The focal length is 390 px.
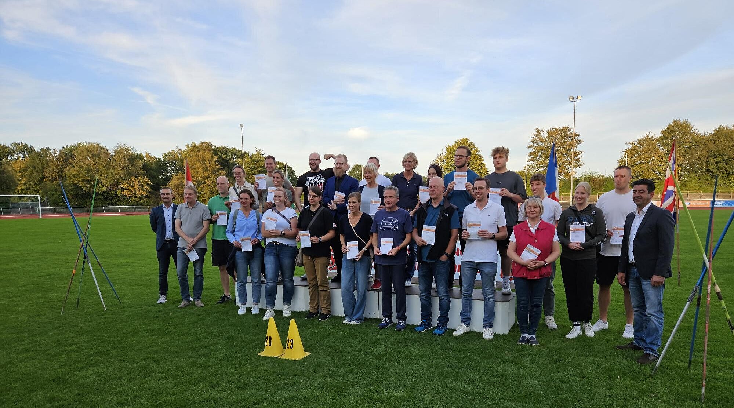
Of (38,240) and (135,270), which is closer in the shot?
(135,270)

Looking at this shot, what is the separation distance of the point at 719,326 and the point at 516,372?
134 inches

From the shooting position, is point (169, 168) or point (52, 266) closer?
point (52, 266)

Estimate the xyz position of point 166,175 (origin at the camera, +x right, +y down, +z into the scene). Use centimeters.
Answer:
(-3154, -447, 6194)

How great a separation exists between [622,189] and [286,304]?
4935mm

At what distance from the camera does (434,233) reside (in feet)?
16.4

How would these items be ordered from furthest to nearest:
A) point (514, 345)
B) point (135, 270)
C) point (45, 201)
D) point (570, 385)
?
point (45, 201) > point (135, 270) > point (514, 345) > point (570, 385)

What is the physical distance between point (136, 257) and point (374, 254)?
415 inches

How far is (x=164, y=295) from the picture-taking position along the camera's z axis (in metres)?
7.05

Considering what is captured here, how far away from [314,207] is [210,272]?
5.83m

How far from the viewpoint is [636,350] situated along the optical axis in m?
4.46

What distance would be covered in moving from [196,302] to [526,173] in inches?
2125

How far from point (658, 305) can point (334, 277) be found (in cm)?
453

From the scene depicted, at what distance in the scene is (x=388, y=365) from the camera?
4.18 metres

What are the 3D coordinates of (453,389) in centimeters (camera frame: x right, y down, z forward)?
(79, 171, 363)

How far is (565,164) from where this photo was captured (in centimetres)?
4409

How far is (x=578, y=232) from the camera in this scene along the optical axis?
4633 millimetres

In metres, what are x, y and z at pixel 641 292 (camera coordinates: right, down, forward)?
(3.04, 0.99, 4.36)

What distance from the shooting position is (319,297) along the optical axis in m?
6.02

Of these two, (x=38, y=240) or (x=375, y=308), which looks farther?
(x=38, y=240)

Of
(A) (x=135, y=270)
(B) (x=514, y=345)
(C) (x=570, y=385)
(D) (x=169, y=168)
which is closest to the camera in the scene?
(C) (x=570, y=385)

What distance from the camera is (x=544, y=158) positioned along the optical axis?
44.6 metres

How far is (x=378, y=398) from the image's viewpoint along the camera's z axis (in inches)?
136
